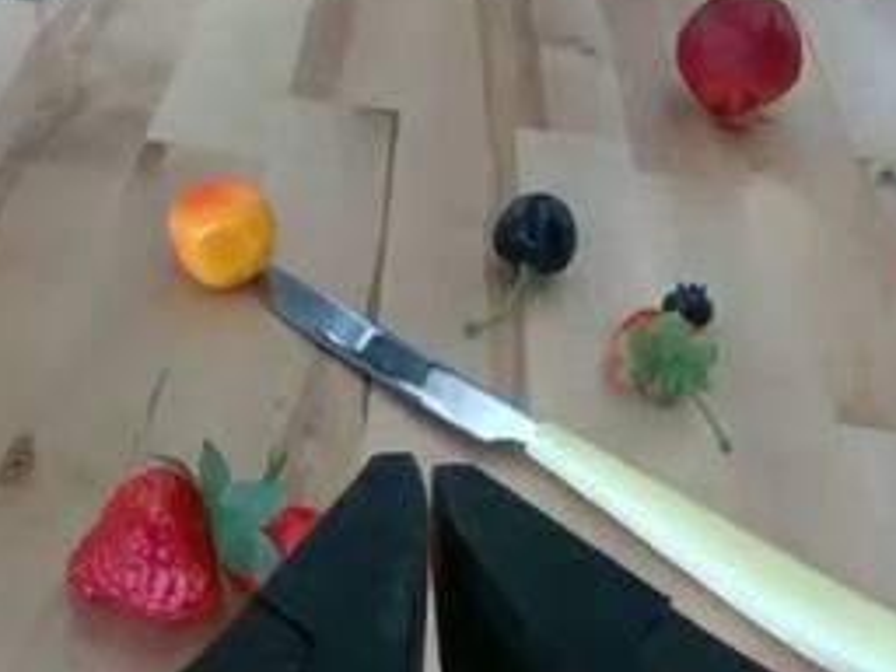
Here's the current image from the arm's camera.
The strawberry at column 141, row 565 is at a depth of 23.5cm.
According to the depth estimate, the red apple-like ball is 42.8cm from the camera.
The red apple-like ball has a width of 4.7cm.
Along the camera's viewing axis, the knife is 24.5cm out.
